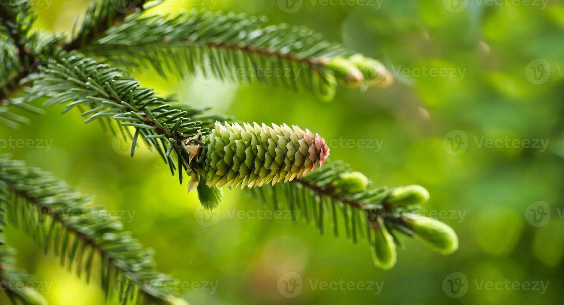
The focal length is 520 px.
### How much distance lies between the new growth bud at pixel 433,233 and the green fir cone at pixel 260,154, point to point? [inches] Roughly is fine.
5 inches

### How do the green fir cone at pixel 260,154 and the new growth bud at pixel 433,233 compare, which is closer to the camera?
the green fir cone

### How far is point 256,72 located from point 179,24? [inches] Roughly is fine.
2 inches

